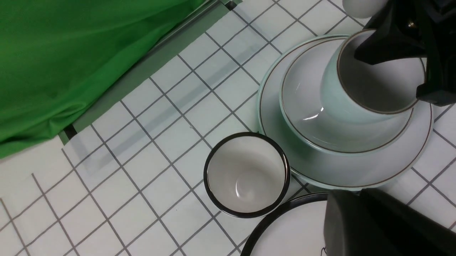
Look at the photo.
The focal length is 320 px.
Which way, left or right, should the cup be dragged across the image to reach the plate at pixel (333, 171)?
right
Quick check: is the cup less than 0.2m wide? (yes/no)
yes
